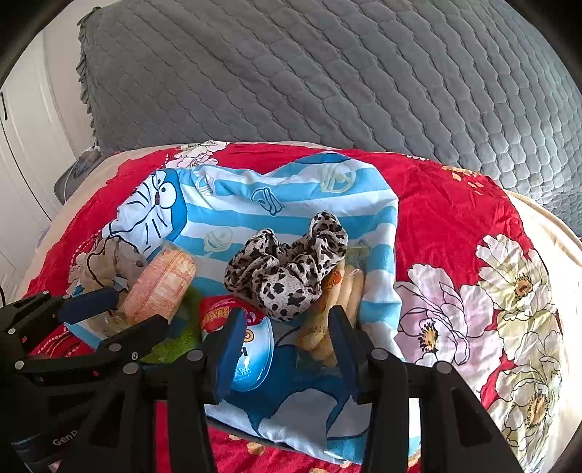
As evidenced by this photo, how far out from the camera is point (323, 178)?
0.203m

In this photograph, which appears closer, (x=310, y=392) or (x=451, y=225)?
(x=310, y=392)

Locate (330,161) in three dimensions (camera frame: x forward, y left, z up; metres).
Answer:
(0.202, -0.040, 0.090)

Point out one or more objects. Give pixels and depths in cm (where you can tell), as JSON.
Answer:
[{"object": "scrunchie", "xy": [291, 269], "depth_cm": 13.9}, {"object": "red floral bedspread", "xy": [454, 233], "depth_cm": 20.4}, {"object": "egg", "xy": [247, 349]}, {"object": "wrapped biscuit pack", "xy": [323, 315]}, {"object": "grey quilted cover", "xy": [327, 73], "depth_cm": 30.2}]

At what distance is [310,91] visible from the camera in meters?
0.331

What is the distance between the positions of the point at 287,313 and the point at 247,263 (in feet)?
0.177

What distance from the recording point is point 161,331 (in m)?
0.116

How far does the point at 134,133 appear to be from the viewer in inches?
17.20

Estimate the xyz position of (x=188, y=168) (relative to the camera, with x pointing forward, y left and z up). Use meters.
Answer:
(0.253, 0.129, 0.110)

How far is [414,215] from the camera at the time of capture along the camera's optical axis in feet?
0.743

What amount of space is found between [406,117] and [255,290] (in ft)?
1.362

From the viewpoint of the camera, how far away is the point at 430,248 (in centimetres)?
19.9

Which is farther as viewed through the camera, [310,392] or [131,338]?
[310,392]

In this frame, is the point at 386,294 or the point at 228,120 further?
the point at 228,120

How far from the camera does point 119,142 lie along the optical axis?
45.9 cm

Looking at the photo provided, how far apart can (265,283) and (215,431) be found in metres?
0.129

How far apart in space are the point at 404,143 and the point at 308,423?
0.456 metres

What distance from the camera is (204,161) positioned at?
350 millimetres
